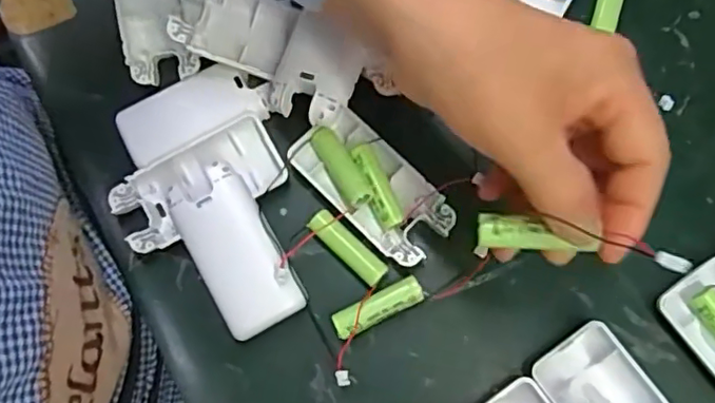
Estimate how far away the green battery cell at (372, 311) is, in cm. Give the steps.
Opposite edges: (335, 329), (421, 286)
Real span ≈ 5.1 cm
Span in pixels = √((421 − 335)² + (329 − 286)²) = 96 px
Focal length ≈ 610 px
Distance from the camera = focal length × real span / span in pixels = 610 × 5.1 / 96 = 32.4 cm
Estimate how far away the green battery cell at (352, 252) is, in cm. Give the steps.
Opposite edges: (313, 216), (380, 278)
Real span ≈ 5.0 cm
Span in pixels = √((380 − 313)² + (278 − 216)²) = 91 px
Distance from the camera = focal length × real span / span in pixels = 610 × 5.0 / 91 = 33.5 cm
